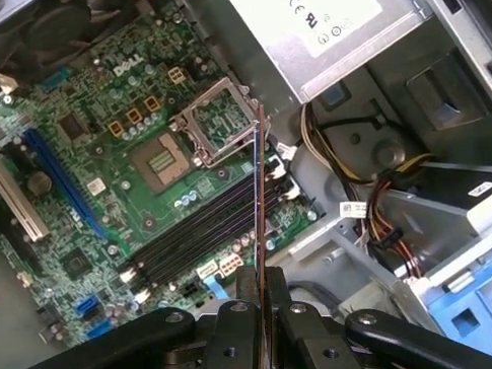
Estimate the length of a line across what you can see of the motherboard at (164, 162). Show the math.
Actual size ≈ 24.9 cm
Endpoints: (7, 260), (254, 107)
Apparent size = √((254 - 7)² + (260 - 107)²) = 291 px
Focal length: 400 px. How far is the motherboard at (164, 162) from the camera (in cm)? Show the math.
Depth = focal length · actual size / apparent size = 400 · 24.9 / 291 = 34.2 cm
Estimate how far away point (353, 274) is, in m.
0.356
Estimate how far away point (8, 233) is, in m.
0.337
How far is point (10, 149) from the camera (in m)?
0.337
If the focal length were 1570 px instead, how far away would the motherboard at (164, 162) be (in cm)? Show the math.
Depth = focal length · actual size / apparent size = 1570 · 24.9 / 291 = 134.3 cm
